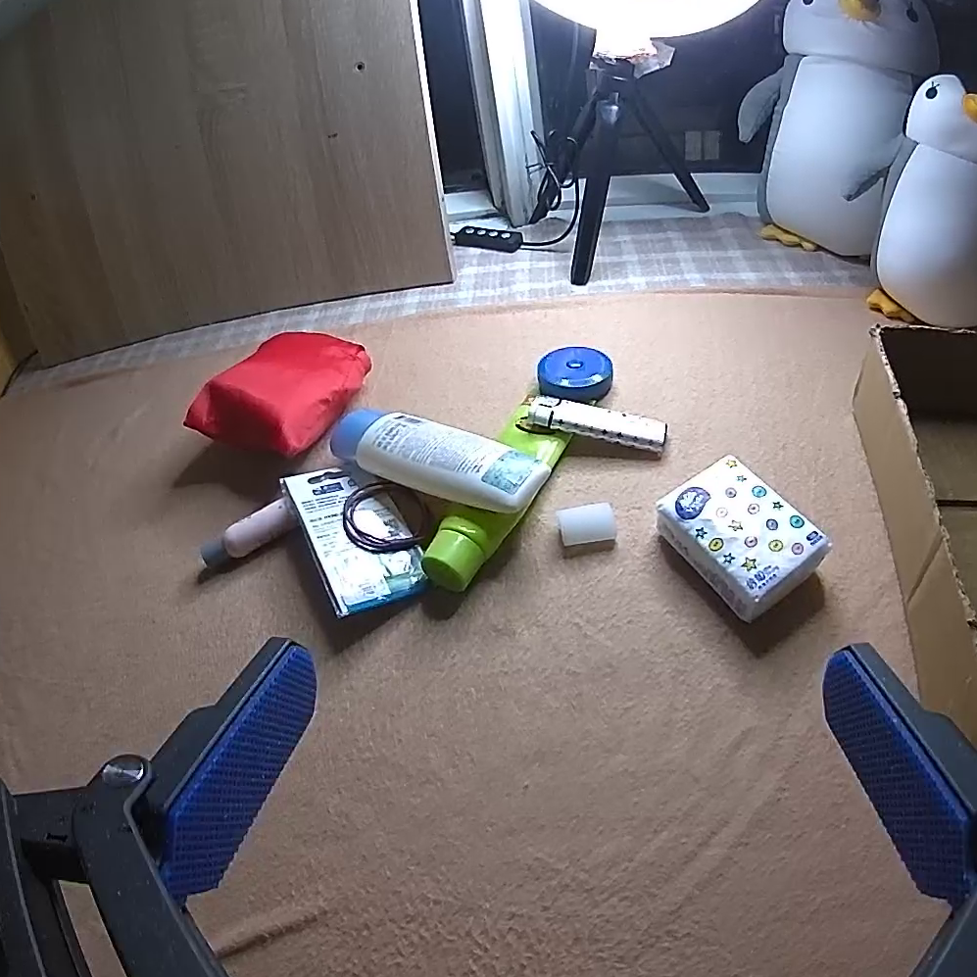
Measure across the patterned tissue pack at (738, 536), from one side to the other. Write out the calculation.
Actual span ≈ 5.7 cm
Edge pixels: (700, 575), (780, 495)
Span in the image = √((780 - 700)² + (575 - 495)²) = 113 px
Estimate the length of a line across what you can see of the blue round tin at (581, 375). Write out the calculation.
Actual span ≈ 5.0 cm
Edge pixels: (536, 375), (612, 375)
Span in the image = 612 - 536 = 76 px
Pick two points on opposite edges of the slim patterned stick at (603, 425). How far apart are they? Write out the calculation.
Actual span ≈ 8.6 cm
Edge pixels: (524, 409), (666, 439)
Span in the image = √((666 - 524)² + (439 - 409)²) = 145 px
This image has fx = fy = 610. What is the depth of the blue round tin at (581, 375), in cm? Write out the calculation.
Distance = focal length · actual span / span in the image = 610 · 5.0 / 76 = 40.1 cm
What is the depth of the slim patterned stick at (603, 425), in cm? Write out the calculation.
Distance = focal length · actual span / span in the image = 610 · 8.6 / 145 = 36.2 cm
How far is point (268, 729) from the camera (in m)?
0.090
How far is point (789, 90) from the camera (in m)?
0.439
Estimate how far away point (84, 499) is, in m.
0.380
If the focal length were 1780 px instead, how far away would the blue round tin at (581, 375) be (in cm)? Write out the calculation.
Distance = focal length · actual span / span in the image = 1780 · 5.0 / 76 = 117.1 cm
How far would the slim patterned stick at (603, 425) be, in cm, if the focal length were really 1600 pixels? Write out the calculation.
Distance = focal length · actual span / span in the image = 1600 · 8.6 / 145 = 94.9 cm
